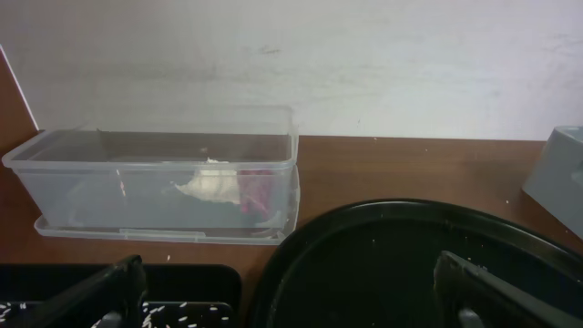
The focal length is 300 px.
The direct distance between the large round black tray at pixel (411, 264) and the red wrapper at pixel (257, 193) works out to 18.6 centimetres.
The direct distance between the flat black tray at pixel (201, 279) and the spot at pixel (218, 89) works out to 42.4 centimetres.
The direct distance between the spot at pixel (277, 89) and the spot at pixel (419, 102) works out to 28.9 centimetres.
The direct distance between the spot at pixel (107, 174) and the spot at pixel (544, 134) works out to 80.0 centimetres.
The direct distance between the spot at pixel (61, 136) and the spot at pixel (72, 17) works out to 29.1 centimetres.
